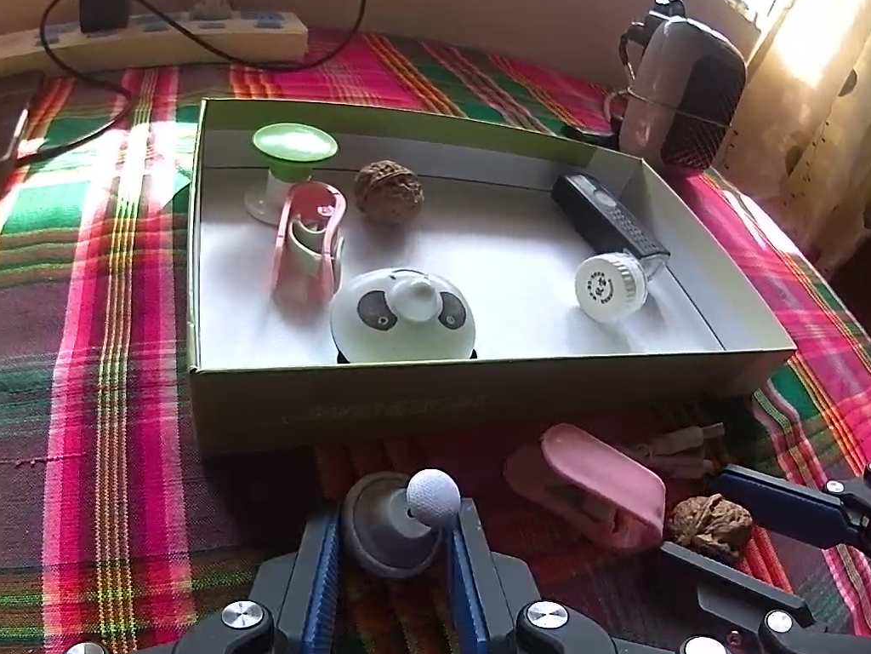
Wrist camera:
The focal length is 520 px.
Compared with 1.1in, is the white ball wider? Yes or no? no
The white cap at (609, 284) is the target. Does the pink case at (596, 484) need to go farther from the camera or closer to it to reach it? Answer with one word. farther
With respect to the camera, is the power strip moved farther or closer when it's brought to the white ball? closer
